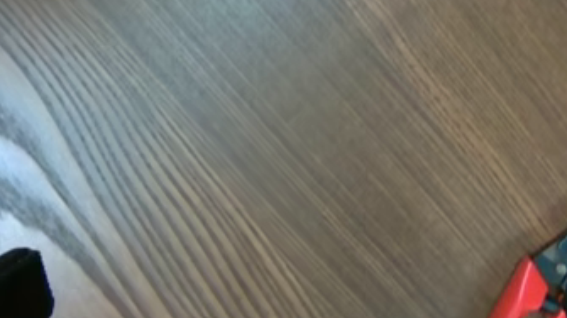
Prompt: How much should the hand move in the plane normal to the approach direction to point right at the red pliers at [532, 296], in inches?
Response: 4.9 inches to the right; 6.7 inches down

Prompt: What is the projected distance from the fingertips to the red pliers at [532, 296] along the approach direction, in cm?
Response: 15.1 centimeters

